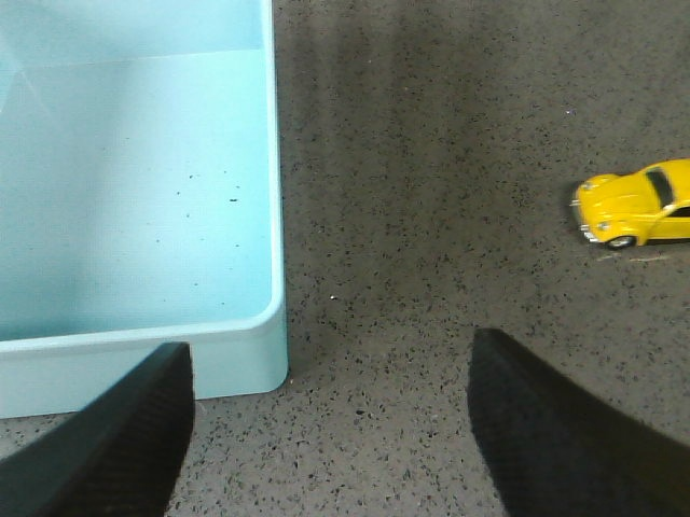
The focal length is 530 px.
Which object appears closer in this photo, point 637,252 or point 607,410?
point 607,410

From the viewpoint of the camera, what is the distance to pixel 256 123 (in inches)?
15.86

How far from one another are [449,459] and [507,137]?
233 mm

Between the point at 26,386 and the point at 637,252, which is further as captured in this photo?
the point at 637,252

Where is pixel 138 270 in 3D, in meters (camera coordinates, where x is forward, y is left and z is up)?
(0.332, 0.129, -0.023)

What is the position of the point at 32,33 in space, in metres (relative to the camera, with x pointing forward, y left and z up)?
(0.424, 0.249, 0.160)

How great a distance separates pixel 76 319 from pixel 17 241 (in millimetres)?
78

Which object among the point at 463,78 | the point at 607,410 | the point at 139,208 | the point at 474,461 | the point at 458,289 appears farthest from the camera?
the point at 463,78

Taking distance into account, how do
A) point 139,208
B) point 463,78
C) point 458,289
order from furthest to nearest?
point 463,78 → point 139,208 → point 458,289

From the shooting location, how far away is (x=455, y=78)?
431mm

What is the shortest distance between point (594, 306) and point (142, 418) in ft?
0.95

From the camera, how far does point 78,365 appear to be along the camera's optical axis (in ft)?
0.71

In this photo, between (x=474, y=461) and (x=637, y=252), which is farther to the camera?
(x=637, y=252)

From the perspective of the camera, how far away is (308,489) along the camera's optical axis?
0.855ft

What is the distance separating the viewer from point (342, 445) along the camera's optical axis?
0.892 ft

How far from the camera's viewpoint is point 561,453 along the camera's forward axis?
0.254ft

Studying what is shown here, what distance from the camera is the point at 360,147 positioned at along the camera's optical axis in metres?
0.39

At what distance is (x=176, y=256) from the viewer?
13.24 inches

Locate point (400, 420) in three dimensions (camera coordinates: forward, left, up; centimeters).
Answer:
(27.8, -2.9, -9.8)

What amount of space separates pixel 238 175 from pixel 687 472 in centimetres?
33.8

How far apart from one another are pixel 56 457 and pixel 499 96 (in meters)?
0.41

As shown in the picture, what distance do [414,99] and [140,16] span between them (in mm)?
227

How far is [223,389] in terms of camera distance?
27.0 cm
